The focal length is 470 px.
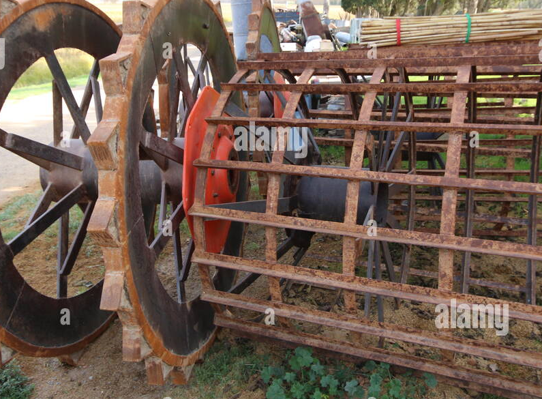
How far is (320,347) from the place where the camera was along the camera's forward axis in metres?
3.38

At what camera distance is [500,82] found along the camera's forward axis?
324cm

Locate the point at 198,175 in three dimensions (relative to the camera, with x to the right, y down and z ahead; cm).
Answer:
(-52, -18, 335)

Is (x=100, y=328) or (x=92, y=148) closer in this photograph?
(x=92, y=148)

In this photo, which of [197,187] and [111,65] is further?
[197,187]

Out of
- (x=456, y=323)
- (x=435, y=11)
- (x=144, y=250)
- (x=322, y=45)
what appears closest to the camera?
(x=144, y=250)

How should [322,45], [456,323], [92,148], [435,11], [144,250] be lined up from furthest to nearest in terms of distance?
[435,11], [322,45], [456,323], [144,250], [92,148]

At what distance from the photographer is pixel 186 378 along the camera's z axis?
3.46 meters

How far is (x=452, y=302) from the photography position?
8.94ft

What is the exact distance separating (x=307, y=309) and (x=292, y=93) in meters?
1.57

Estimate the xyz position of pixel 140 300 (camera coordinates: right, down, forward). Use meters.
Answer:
(-0.76, 0.58, 2.75)

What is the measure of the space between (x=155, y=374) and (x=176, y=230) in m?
1.10

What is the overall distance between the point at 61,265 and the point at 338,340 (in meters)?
2.25

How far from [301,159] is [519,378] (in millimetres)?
2597

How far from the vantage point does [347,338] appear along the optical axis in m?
3.93

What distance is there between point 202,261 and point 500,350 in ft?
6.43

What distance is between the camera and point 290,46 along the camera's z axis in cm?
1313

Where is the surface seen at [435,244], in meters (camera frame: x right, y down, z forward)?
(0.95, 0.25, 2.72)

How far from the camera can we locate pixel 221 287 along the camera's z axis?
13.5ft

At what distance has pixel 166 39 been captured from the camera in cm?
316

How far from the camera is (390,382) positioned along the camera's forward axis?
336 cm

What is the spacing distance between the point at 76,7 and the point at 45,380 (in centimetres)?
285

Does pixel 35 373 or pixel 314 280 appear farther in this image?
pixel 35 373
